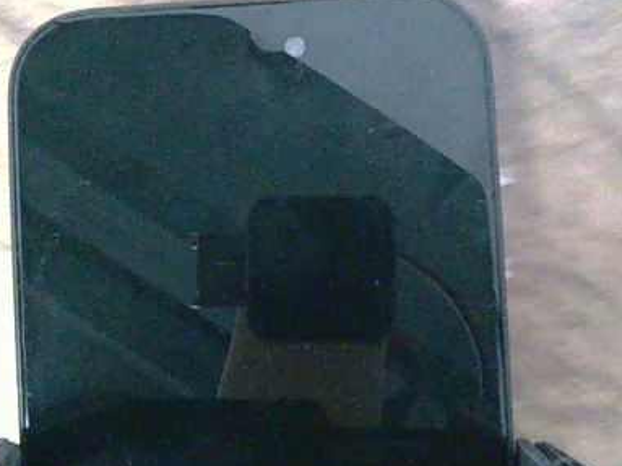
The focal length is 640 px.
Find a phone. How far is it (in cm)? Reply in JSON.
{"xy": [281, 158], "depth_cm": 9.2}
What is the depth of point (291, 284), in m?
0.091
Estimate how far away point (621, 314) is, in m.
0.097
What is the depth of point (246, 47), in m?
0.093
